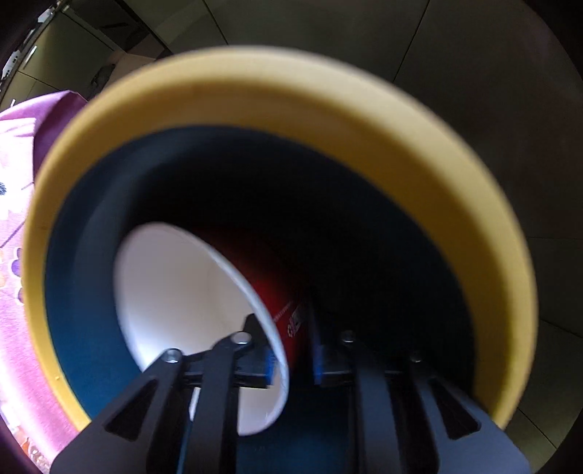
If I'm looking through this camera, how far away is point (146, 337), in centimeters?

12.7 cm

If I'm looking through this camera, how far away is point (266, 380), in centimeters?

6.4 cm

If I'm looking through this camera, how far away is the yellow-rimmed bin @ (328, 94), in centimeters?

4.2 cm

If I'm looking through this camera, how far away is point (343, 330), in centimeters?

8.4 cm

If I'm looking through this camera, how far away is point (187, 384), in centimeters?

6.1 cm

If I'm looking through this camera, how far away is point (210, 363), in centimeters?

6.2 cm

